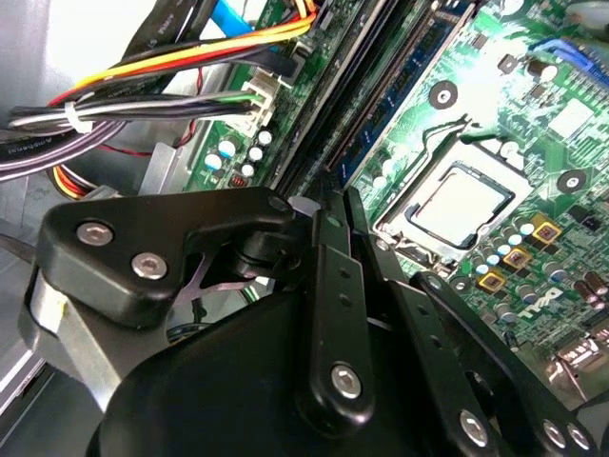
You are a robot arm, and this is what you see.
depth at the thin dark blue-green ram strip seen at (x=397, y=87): 6.1 inches
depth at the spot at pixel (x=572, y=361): 8.8 inches
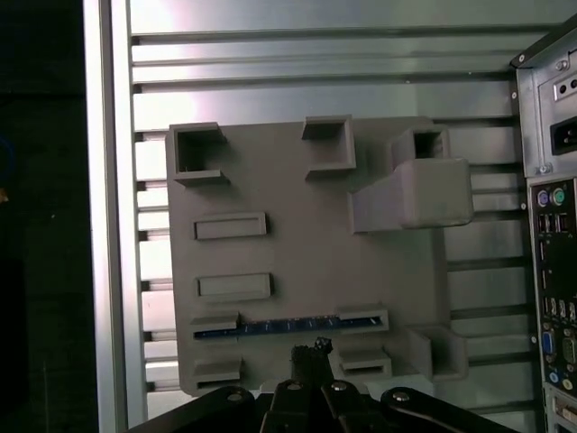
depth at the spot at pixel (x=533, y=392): 11.5 inches
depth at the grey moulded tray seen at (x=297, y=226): 11.0 inches
